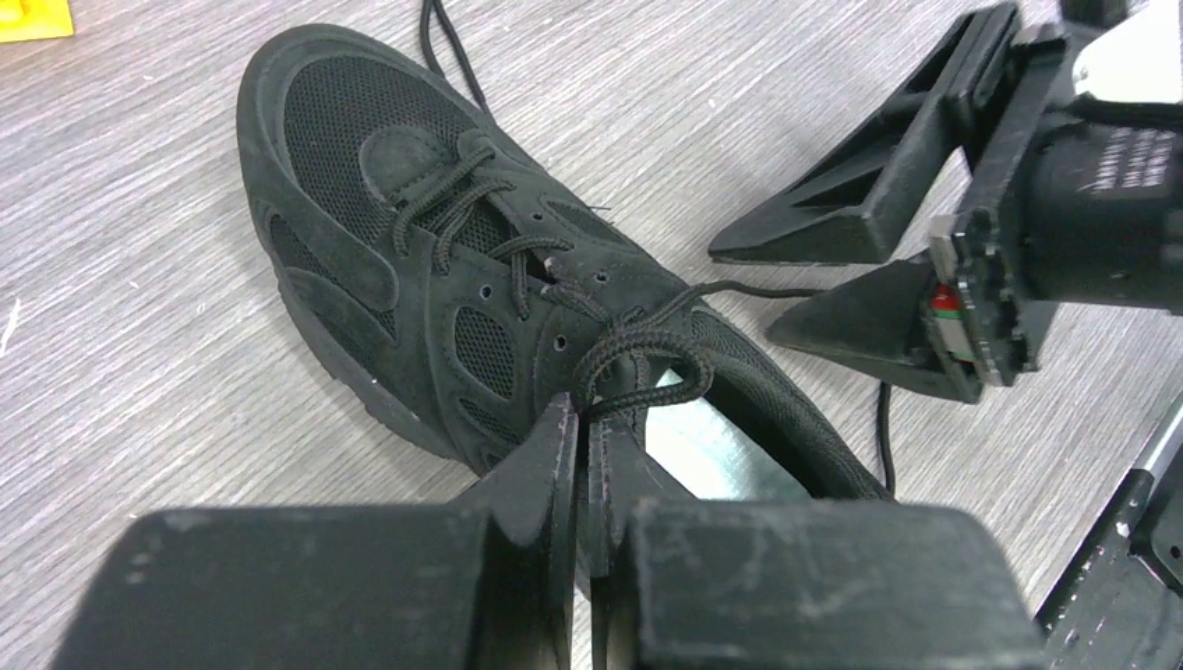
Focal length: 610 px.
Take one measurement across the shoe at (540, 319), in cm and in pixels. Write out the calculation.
Actual size ≈ 9.4 cm
Opposite edges: (445, 456), (607, 224)
Size in pixels = √((607 − 445)² + (456 − 224)²) = 283 px
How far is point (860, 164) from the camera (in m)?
0.214
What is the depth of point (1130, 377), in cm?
33.4
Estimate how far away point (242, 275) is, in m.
0.237
